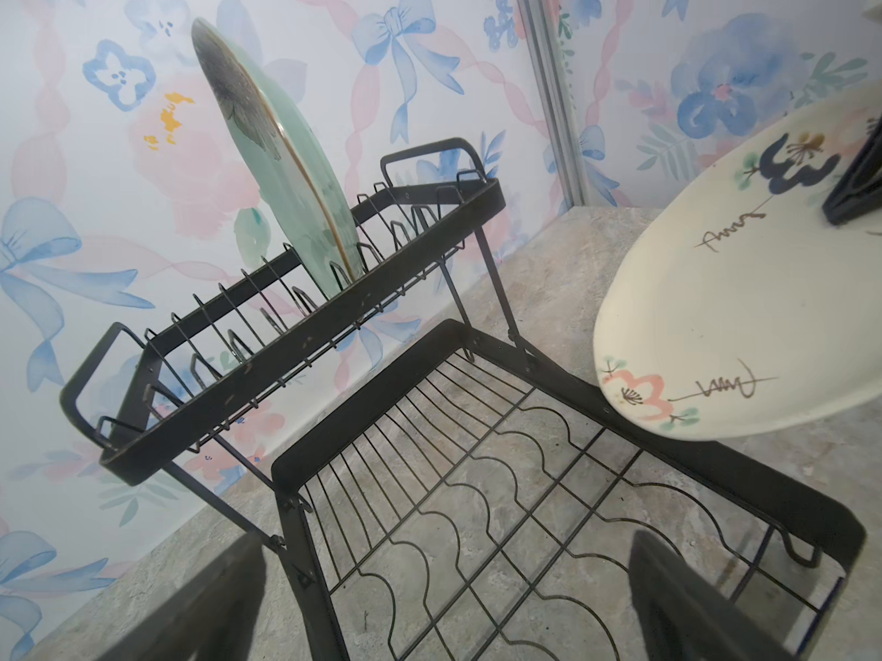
Question: offset fingertips→the cream plate seen at [769, 315], gripper frame, all three axes
Answer: Right: 17.0 centimetres / up: 1.2 centimetres / forward: 11.4 centimetres

Question: camera to the dish rack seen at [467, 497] distance pls
Answer: 36.8 centimetres

Question: In order to align with the dish rack, should the arm translate left or right?
Answer: Right

